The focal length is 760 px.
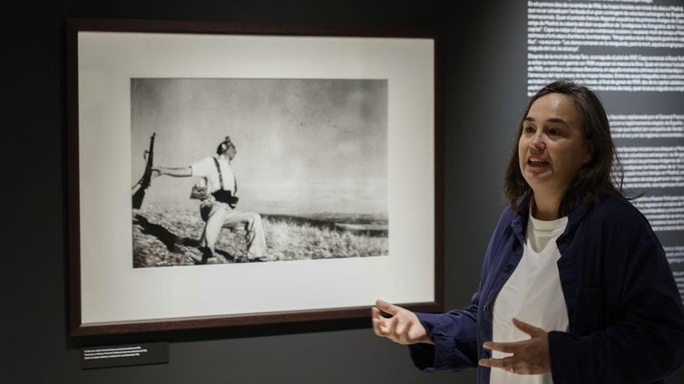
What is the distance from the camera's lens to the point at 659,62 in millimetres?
3357

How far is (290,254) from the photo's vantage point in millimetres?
2922

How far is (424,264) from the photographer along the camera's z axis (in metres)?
3.06

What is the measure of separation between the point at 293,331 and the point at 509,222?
1.18 m

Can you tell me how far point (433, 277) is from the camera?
3072 millimetres

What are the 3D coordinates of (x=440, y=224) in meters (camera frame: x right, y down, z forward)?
(0.40, 0.13, 3.06)

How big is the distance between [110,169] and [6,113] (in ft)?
1.33

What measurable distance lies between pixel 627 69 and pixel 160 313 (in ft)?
7.24

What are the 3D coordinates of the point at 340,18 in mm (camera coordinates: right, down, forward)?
(-5, -673, 2945)

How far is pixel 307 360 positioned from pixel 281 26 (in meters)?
1.30

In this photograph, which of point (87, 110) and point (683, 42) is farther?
point (683, 42)

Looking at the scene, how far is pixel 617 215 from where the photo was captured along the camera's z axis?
179cm

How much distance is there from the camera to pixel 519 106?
3174 millimetres

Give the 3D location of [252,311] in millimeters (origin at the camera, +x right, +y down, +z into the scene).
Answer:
(-342, 456, 2906)

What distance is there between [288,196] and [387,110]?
20.3 inches

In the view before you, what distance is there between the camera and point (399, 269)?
9.96 ft

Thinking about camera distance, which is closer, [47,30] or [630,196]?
[47,30]

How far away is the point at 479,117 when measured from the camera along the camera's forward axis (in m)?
3.12

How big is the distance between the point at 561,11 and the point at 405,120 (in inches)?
33.6

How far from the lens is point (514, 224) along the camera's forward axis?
2047mm

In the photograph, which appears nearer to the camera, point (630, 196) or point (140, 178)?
point (140, 178)
